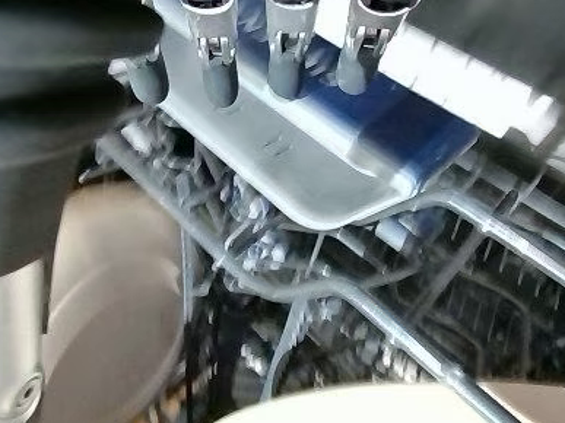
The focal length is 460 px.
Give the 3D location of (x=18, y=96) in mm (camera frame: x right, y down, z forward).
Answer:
(-33, -14, 56)

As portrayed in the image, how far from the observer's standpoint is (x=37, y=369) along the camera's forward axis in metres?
0.108

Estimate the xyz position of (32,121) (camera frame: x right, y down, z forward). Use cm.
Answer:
(-3.2, -1.2, 5.8)

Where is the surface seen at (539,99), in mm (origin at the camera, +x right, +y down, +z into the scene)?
(113, -49, 221)

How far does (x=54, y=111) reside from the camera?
0.194 ft

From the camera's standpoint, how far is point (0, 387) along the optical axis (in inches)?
3.91

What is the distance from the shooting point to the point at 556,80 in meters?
0.214

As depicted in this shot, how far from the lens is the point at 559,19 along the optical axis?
0.201 meters

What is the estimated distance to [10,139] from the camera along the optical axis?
57 mm

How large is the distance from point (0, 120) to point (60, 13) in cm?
1.5

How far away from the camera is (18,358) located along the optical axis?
0.319 feet

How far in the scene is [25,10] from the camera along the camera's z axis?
49 mm

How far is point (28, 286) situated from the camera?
8.5cm
